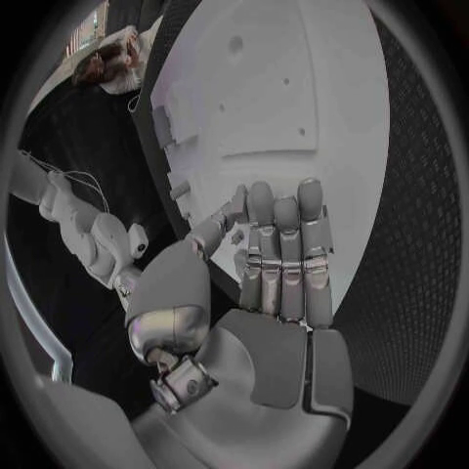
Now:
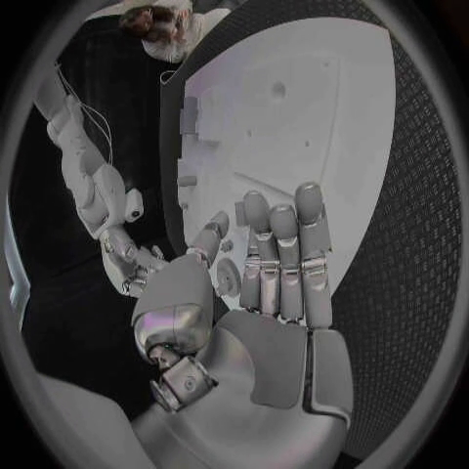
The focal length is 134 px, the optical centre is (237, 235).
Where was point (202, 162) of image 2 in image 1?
[189, 164]
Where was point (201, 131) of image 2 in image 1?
[177, 134]
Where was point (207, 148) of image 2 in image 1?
[189, 147]
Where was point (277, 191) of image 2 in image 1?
[271, 154]
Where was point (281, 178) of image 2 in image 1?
[271, 135]
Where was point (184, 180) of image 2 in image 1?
[177, 190]
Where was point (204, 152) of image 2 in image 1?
[188, 154]
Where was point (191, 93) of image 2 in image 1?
[158, 103]
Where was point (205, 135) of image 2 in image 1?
[182, 136]
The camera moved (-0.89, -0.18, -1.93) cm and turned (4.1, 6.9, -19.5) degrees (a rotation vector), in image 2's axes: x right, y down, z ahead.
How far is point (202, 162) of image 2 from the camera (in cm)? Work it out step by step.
Match in image 1: (189, 164)
Lens distortion: too large to triangulate
Depth by eye ~ 23.2 cm
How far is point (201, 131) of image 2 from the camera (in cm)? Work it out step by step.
Match in image 1: (177, 134)
Lens distortion: too large to triangulate
Depth by eye ~ 18.6 cm
